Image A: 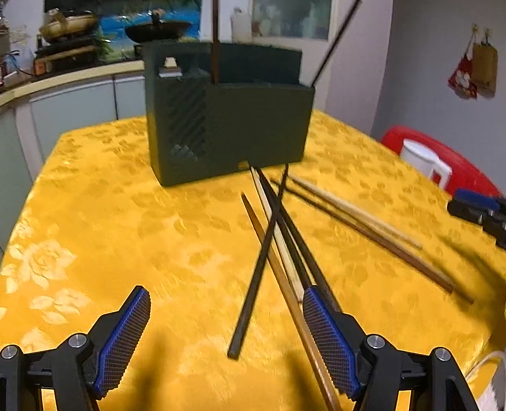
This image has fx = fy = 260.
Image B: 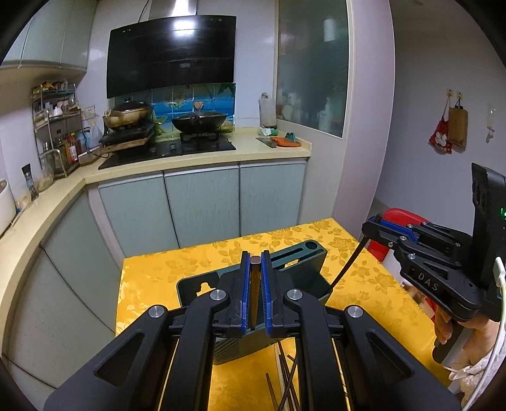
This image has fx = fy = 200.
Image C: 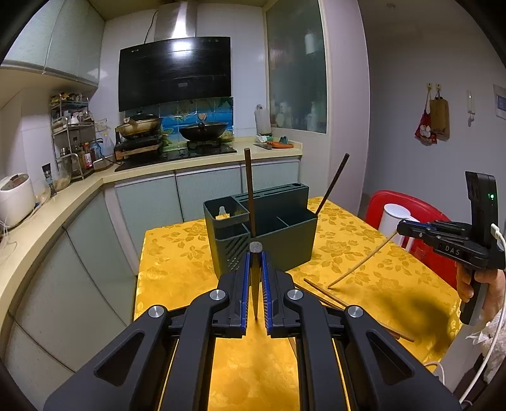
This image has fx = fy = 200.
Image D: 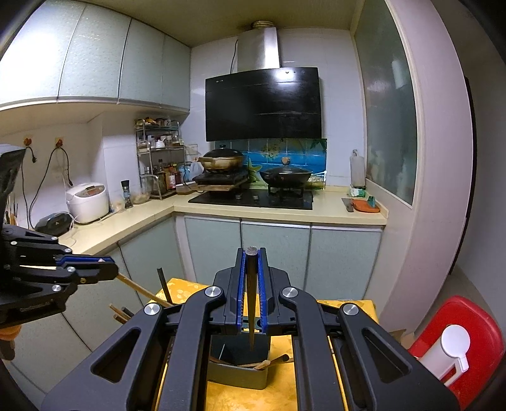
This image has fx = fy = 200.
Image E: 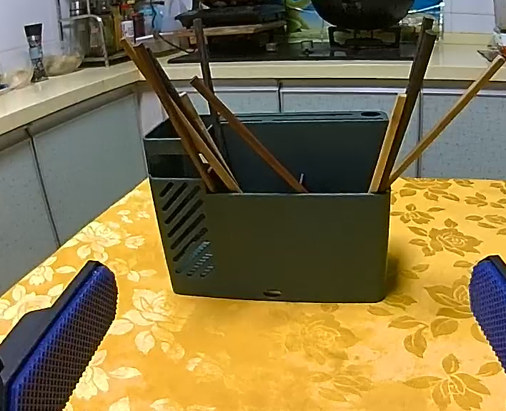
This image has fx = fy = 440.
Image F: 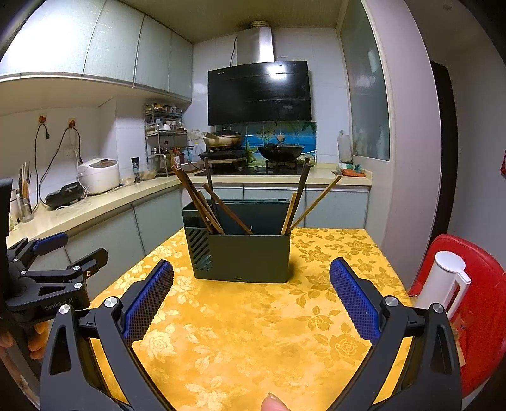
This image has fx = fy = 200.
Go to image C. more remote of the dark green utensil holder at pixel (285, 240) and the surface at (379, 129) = the surface at (379, 129)
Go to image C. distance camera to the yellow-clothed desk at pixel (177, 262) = 430 millimeters
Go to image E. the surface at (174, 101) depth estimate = 326 millimeters
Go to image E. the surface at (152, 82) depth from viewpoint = 311 millimeters
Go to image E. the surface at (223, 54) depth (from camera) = 1285 millimeters
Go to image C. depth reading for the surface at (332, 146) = 899 millimeters
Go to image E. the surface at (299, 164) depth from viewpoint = 395 millimeters
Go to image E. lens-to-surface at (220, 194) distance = 375 millimeters
